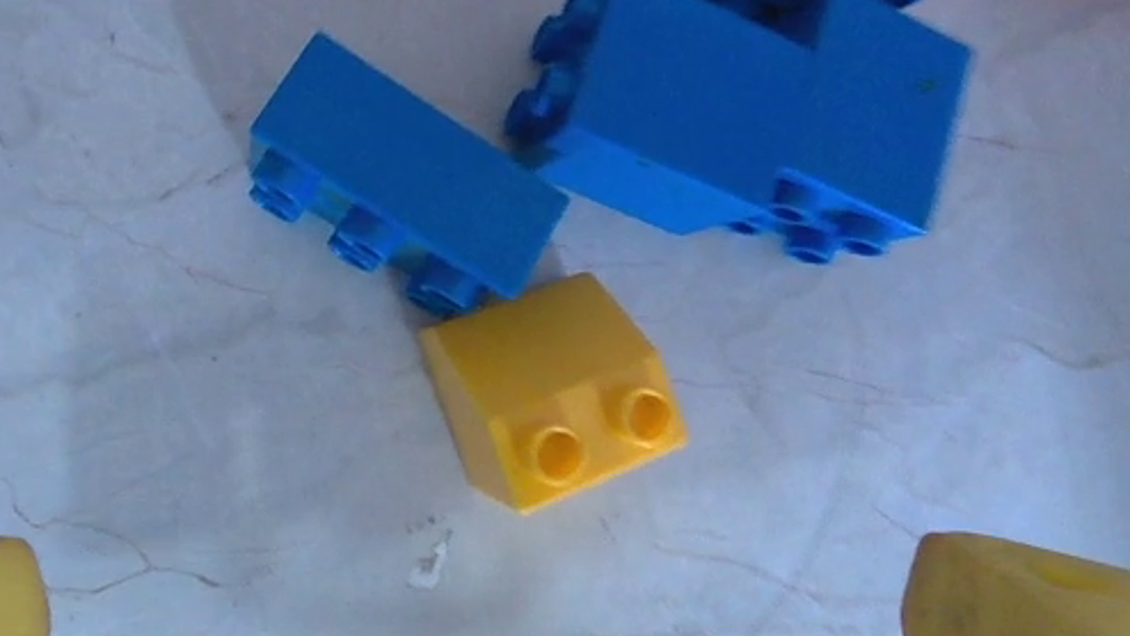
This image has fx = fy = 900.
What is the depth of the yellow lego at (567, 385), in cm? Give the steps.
Physical span ~ 3.8 cm
Edge pixels: (452, 429), (655, 352)
Span in the image = sqrt((655 - 452)**2 + (429 - 352)**2) = 217 px
Distance = focal length * physical span / span in the image = 900 * 3.8 / 217 = 15.8 cm
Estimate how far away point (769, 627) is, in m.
0.177
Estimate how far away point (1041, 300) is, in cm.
20.4
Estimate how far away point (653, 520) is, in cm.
17.4
